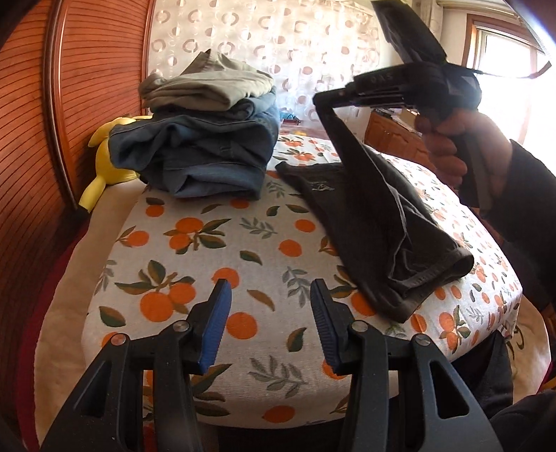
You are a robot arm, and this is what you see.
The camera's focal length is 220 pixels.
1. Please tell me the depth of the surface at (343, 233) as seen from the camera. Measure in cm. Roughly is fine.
about 22 cm
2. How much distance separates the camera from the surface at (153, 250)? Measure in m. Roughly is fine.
about 0.16 m
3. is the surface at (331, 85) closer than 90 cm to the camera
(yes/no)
no
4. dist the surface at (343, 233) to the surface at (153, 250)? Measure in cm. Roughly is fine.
about 18 cm
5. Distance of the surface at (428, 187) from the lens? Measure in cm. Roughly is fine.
about 41 cm
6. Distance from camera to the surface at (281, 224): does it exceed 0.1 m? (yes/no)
yes
